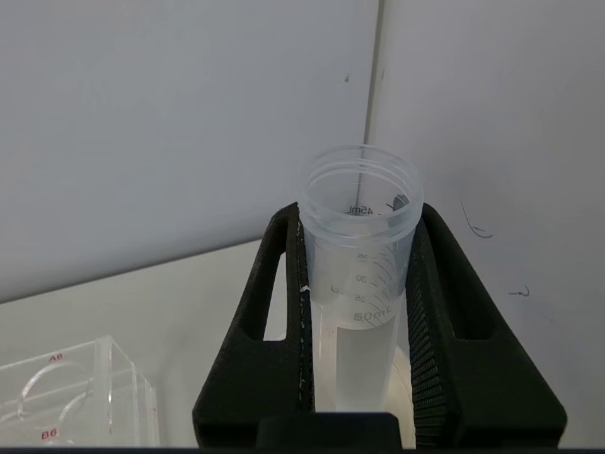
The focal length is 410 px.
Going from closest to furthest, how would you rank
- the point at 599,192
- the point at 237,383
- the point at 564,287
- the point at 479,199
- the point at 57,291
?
the point at 237,383
the point at 599,192
the point at 564,287
the point at 479,199
the point at 57,291

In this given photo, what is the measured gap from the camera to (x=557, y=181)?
0.510 ft

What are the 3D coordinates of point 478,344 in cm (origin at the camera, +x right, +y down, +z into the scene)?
(4.6, 3.0, 10.3)

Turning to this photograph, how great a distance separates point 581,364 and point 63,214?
0.311 m

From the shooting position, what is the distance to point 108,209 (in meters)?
0.293

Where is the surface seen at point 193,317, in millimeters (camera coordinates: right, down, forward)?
(-78, 65, 296)

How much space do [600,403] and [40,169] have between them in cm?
31.7

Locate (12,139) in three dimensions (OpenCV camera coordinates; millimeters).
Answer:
(-164, -50, 239)

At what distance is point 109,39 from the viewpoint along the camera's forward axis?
21.7 cm

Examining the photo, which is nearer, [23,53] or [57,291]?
[23,53]

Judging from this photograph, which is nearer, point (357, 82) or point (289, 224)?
point (289, 224)

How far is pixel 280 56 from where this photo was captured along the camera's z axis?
0.252 meters

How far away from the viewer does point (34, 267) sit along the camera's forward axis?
309mm

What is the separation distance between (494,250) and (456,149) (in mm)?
56

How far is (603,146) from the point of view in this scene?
133 mm

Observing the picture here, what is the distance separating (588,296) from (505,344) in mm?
79

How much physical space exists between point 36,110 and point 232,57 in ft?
0.367

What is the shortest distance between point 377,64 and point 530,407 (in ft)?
0.783

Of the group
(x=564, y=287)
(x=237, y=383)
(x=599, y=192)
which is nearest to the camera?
(x=237, y=383)

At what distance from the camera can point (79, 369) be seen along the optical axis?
0.659 feet

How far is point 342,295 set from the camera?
0.151 meters

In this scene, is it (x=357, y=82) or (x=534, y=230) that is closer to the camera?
(x=534, y=230)

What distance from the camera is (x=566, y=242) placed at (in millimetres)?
159
